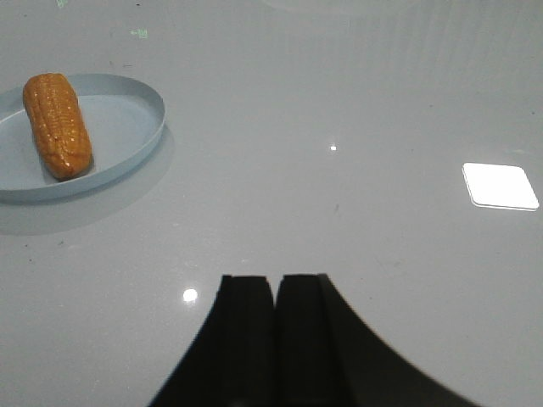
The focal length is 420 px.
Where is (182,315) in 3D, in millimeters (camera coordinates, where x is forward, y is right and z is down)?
(255, -52, 74)

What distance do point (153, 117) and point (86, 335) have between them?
0.230m

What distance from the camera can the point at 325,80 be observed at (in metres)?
0.475

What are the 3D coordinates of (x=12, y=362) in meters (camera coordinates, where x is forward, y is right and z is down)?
(0.234, -0.142, 0.094)

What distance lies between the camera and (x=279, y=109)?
0.427 meters

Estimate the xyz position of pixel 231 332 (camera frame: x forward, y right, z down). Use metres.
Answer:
(0.080, -0.007, 0.027)

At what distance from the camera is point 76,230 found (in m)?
0.306

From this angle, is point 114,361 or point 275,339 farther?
point 114,361

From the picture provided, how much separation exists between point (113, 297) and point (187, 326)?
0.053m

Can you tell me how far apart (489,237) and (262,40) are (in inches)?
15.13

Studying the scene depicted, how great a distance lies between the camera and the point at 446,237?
300 mm

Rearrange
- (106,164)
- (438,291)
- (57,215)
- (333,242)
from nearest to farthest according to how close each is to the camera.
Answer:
(438,291)
(333,242)
(57,215)
(106,164)

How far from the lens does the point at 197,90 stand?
45.7cm

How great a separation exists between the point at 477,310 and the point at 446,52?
0.378m

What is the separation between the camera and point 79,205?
0.324 metres

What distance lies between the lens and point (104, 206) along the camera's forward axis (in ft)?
1.062

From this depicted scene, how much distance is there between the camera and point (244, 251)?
0.954ft

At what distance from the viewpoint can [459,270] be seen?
0.279m

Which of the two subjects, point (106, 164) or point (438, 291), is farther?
point (106, 164)

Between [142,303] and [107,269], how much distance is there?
40 millimetres

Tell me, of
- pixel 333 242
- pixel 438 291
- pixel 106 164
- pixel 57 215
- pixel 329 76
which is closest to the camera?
pixel 438 291

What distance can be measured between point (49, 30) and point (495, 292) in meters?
0.615

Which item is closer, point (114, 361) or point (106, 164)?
point (114, 361)
